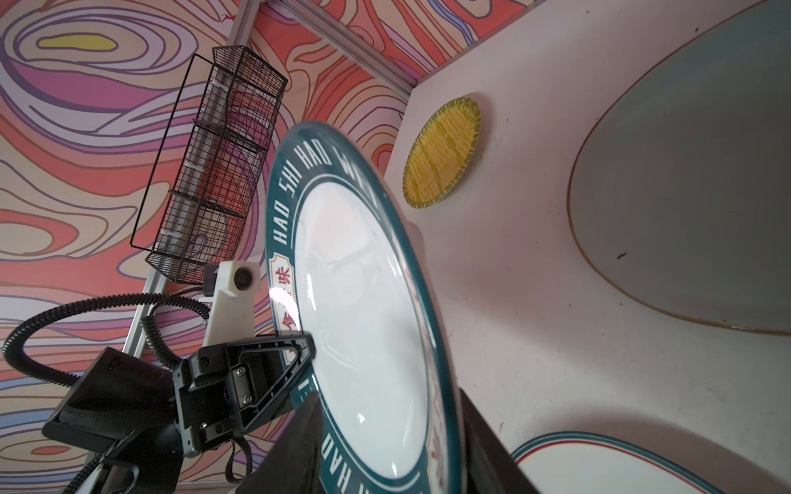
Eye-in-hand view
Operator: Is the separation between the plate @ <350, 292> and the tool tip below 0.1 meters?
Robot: Yep
